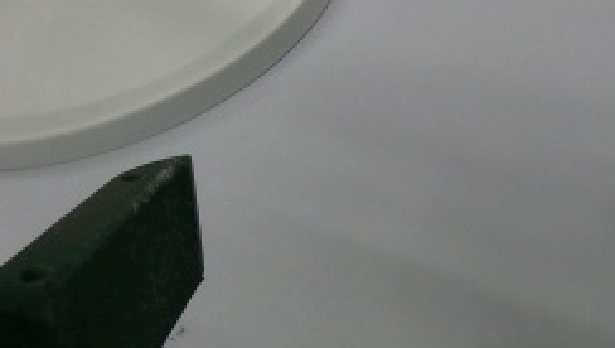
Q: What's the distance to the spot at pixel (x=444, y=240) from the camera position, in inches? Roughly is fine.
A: 5 in.
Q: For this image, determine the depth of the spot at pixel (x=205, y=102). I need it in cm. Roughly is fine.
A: 17 cm.
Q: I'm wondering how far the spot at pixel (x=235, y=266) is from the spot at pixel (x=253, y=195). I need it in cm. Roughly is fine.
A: 2 cm.
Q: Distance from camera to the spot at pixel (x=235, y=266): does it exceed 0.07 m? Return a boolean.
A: True
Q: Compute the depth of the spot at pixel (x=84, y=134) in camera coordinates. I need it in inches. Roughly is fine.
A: 7 in.
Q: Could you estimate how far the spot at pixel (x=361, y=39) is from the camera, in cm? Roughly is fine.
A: 18 cm.
